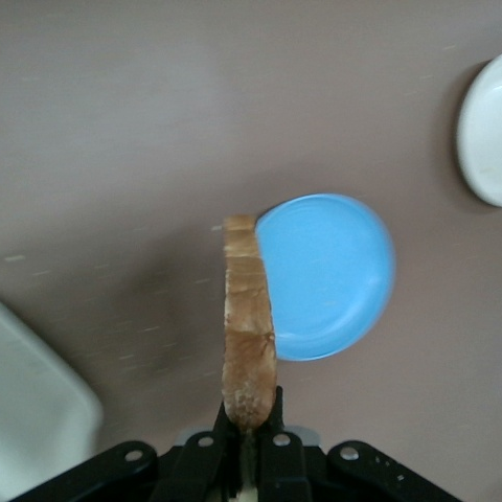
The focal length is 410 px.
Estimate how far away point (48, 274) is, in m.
0.397
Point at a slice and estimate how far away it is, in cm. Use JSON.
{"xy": [249, 339], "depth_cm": 13.2}
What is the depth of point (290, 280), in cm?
47.9
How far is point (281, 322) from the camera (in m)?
0.486
